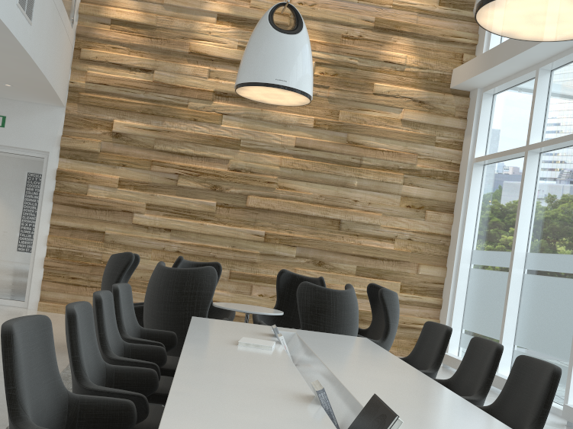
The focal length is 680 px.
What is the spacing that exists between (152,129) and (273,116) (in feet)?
6.09

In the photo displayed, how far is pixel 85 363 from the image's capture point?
3.35m

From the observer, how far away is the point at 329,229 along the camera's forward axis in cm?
1051

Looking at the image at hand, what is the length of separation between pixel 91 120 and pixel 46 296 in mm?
2760

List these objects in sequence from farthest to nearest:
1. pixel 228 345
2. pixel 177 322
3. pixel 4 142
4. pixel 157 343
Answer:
pixel 4 142 → pixel 177 322 → pixel 157 343 → pixel 228 345

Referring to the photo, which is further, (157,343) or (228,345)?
(157,343)

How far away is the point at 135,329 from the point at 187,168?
5403 mm

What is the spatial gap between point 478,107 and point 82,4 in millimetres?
6204

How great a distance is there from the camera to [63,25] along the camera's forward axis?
30.1 ft

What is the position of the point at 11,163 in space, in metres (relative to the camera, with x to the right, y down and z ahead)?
(-4.17, -0.77, 10.36)

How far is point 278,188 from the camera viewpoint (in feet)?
34.4

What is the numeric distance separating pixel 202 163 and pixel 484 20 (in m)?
6.44

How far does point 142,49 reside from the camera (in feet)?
34.3

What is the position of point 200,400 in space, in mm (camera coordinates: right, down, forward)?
(-346, 746, 2678)

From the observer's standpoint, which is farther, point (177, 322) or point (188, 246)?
point (188, 246)

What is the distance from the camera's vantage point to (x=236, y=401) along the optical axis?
2.75 meters

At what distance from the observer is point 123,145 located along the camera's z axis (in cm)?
1037

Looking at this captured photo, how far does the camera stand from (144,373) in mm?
3723

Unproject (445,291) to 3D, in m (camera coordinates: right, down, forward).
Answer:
(2.49, 1.20, 10.50)

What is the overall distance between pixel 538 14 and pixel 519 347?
17.7ft

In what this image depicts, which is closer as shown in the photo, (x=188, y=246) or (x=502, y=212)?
(x=502, y=212)

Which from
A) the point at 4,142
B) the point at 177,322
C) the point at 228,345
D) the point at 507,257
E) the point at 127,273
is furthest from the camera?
the point at 4,142

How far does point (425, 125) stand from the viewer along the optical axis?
35.1 feet
